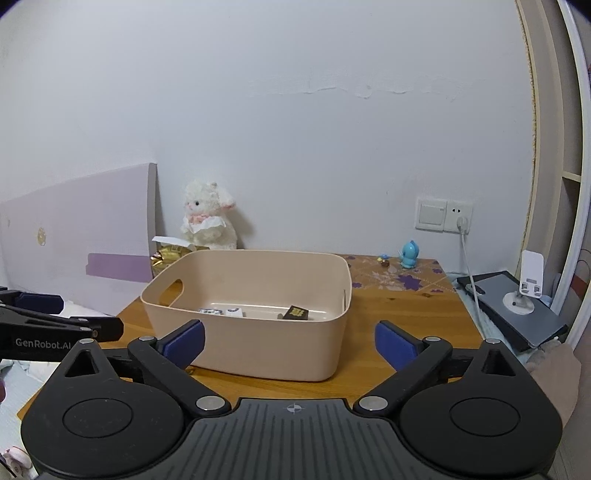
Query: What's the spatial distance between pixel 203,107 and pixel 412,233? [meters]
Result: about 0.692 m
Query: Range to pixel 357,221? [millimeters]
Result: about 735 mm
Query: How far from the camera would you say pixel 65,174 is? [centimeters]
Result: about 83.7 cm
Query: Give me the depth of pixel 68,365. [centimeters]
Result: about 6.1 cm
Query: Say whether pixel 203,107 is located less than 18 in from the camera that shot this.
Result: no
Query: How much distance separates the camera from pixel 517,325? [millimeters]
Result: about 469 mm
